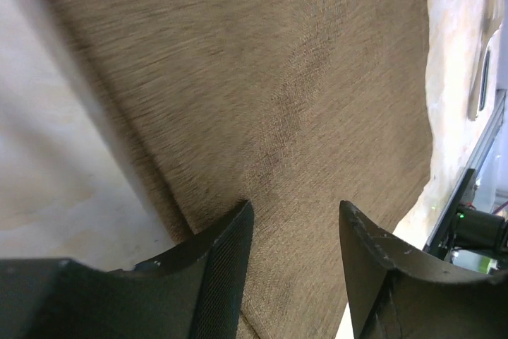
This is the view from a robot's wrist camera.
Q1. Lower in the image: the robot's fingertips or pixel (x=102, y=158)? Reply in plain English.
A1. In the image, the robot's fingertips appear lower than pixel (x=102, y=158).

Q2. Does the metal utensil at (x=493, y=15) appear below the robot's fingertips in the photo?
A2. No.

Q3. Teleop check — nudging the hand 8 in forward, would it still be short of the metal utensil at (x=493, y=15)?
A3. Yes.

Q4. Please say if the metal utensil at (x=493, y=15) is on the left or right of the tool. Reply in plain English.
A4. With the gripper as reference, the metal utensil at (x=493, y=15) sits to the right.

